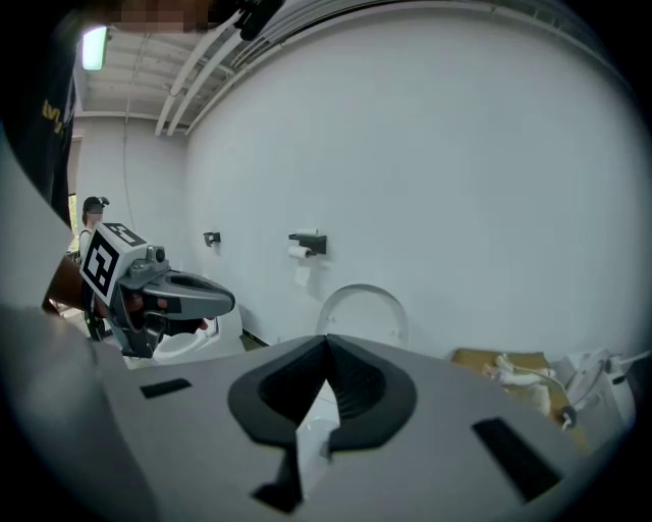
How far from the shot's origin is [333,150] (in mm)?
627

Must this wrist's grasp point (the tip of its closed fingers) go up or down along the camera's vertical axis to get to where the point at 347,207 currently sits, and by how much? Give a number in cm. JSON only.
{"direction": "up", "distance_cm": 28.1}

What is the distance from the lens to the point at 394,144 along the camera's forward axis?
0.51 metres

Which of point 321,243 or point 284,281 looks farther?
point 284,281

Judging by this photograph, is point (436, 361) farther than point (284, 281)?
No

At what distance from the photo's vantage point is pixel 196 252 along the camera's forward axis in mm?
1732

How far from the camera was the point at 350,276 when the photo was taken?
72.6cm

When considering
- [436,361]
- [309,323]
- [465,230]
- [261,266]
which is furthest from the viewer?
[261,266]

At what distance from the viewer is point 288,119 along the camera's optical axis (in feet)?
2.27

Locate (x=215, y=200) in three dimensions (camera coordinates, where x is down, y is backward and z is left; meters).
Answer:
(-0.548, -1.214, 1.045)

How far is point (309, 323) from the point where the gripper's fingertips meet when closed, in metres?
0.90

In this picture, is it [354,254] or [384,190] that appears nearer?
[384,190]

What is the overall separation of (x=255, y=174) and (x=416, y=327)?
127.4 cm

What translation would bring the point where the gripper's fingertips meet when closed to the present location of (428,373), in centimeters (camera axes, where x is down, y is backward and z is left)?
(-0.3, 5.6, -5.1)

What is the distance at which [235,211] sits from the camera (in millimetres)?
1067

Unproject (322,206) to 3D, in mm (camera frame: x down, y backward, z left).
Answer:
(-251, -719, 20)

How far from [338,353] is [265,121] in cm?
123.8

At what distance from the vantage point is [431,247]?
0.53 m

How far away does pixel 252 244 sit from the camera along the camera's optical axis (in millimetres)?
1034

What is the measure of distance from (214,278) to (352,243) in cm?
168.0

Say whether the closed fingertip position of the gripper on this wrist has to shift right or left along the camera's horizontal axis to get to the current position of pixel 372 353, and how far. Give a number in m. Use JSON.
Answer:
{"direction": "right", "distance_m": 0.032}

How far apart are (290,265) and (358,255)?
0.41 m

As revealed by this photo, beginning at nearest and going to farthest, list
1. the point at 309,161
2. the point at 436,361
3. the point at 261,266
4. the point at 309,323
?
the point at 436,361, the point at 309,161, the point at 309,323, the point at 261,266

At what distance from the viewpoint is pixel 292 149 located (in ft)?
2.37

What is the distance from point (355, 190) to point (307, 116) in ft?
1.66

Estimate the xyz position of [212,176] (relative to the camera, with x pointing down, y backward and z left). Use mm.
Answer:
(-791, -1185, 1104)

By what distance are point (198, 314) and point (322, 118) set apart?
900 mm
